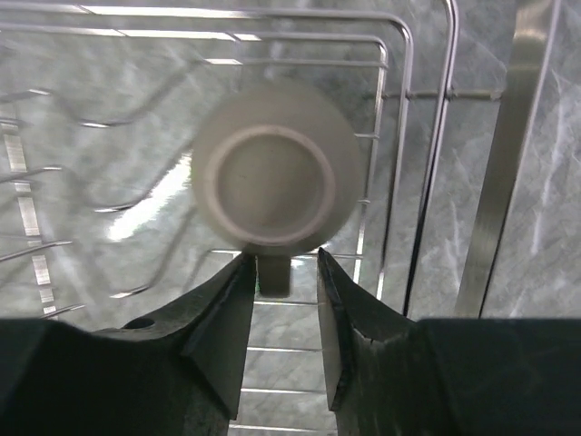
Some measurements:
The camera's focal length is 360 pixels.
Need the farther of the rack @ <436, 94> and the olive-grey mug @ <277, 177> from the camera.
the rack
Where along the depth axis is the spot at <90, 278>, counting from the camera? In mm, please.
226 millimeters
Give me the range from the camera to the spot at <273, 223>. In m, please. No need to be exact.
0.12 meters
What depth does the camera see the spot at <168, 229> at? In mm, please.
211 millimeters
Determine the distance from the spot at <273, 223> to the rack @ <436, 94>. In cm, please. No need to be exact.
12 centimeters
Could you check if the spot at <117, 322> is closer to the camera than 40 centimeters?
yes
